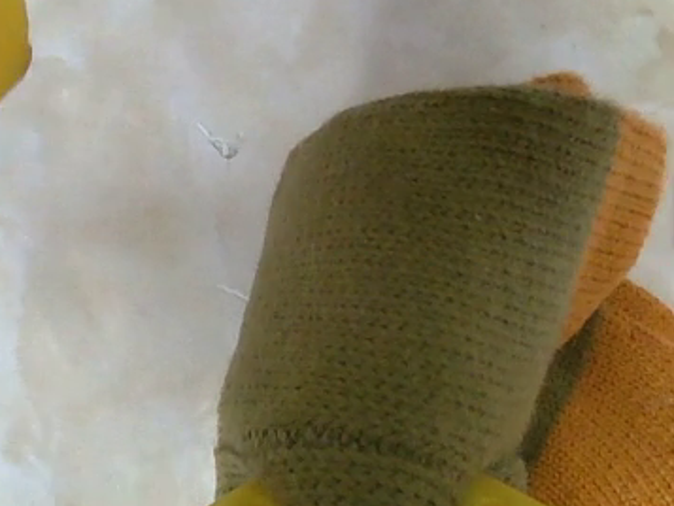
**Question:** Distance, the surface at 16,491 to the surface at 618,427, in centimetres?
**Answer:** 9.6 cm.

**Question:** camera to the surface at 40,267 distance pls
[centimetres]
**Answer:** 13.6 cm.

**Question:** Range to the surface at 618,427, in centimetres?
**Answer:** 11.1 cm.

